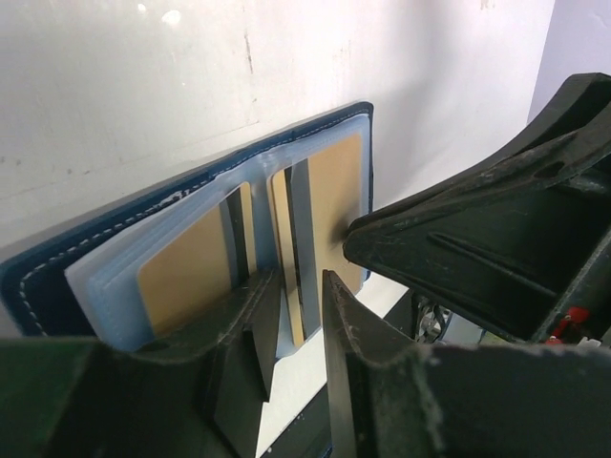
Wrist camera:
range to the card holder at [41, 302] from gripper tips	8.6 centimetres
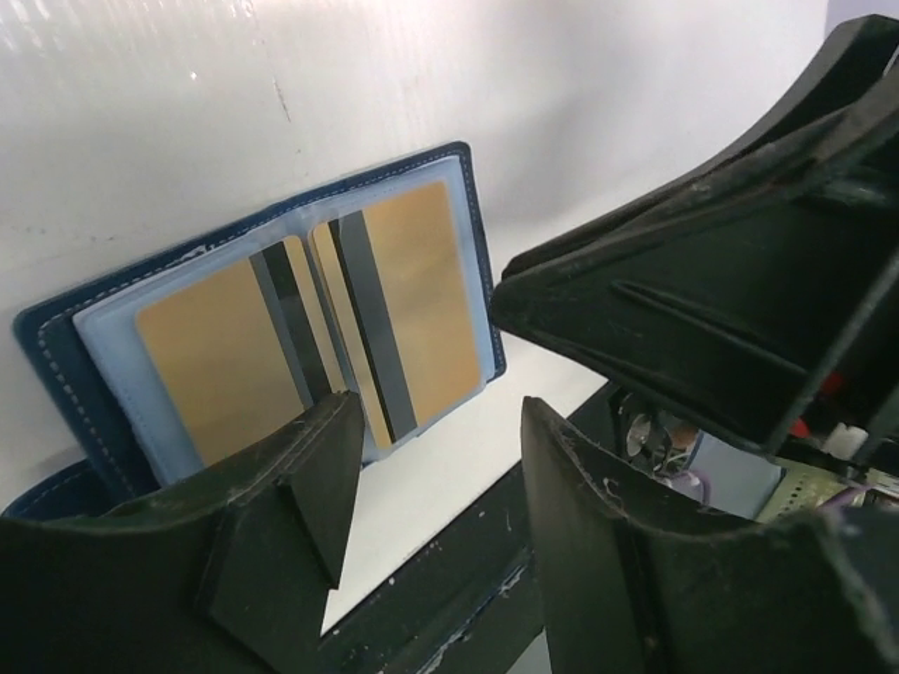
range to the card holder at [94, 403] from gripper tips	8.5 centimetres
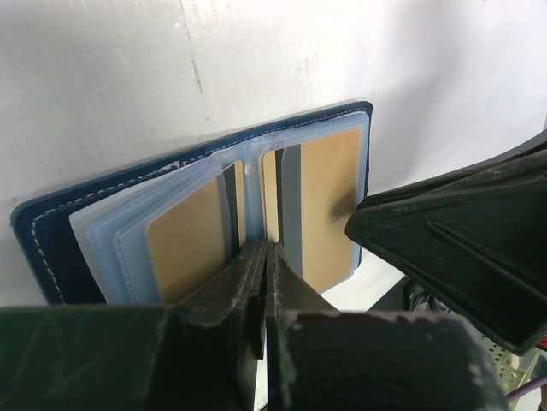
range to the card holder at [40, 222] from gripper tips	8.4 centimetres
